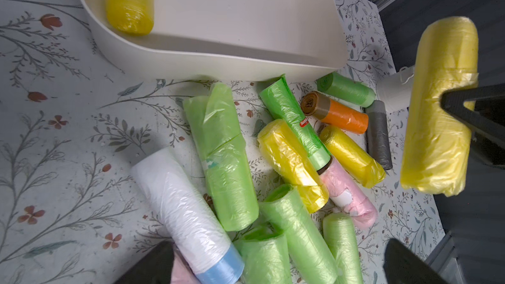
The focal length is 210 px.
Prompt: In a right-to-left scan of the image, is the yellow roll at (x=437, y=141) met before or after the midpoint?
Response: Before

Prompt: Advising a photographer using on-camera flash on two matching objects: which risks being underexposed, the whole grey roll at (x=377, y=137) or the white roll at (x=187, y=217)?
Response: The whole grey roll

Prompt: Would the NumPy slice img[:, :img.shape[1] // 2] include the whole grey roll at (x=377, y=137)?
Response: No

Prompt: Is the strip of image to the left of the yellow roll at (x=437, y=141) wider than the strip to its right?
Response: Yes

Prompt: If this shot were printed on clear film and looked at from the front, would the white roll at (x=187, y=217) appear on the left or right of the pink roll at (x=348, y=196)?
Response: Left

Prompt: If the items were numbered upward starting from the bottom of the picture, which of the pink roll at (x=348, y=196) or the whole grey roll at (x=377, y=137) gets the larger number?
Response: The whole grey roll

